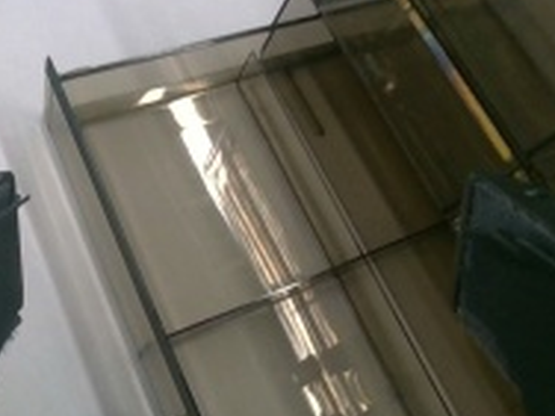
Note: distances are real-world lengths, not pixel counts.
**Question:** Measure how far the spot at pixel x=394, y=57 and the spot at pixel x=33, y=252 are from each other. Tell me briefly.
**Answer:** Straight line: 4.4 inches.

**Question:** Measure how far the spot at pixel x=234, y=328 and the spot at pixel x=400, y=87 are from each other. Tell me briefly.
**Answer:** Straight line: 3.2 inches.

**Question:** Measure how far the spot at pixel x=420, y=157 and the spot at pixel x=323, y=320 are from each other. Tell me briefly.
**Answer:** Straight line: 2.2 inches.

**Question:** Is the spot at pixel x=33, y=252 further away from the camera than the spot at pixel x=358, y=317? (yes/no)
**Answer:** No

